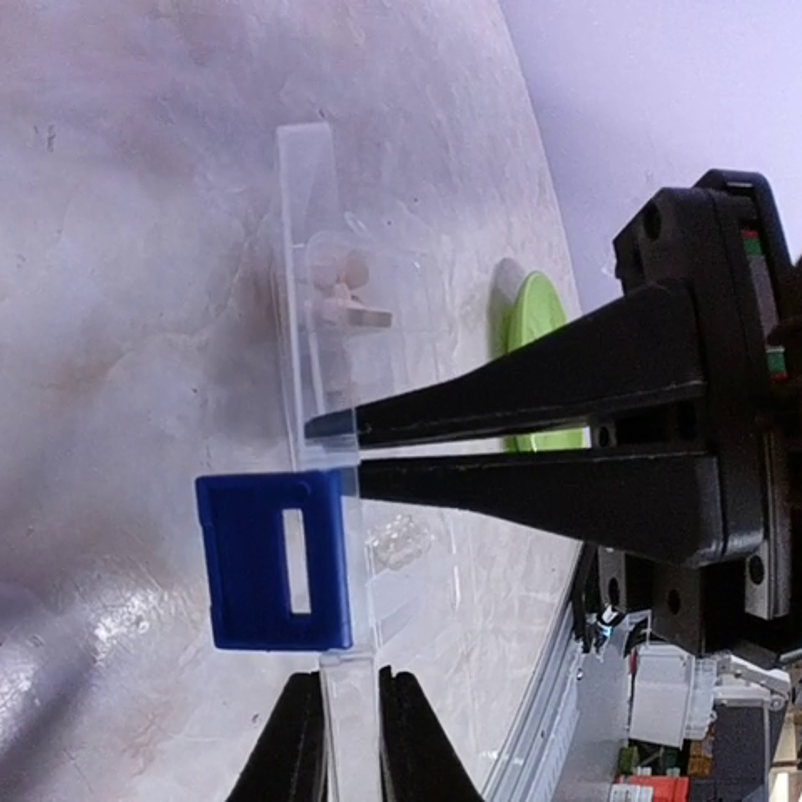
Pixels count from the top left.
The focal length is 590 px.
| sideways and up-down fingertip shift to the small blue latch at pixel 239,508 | Left 2 cm / up 4 cm |
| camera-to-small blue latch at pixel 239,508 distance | 8 cm |
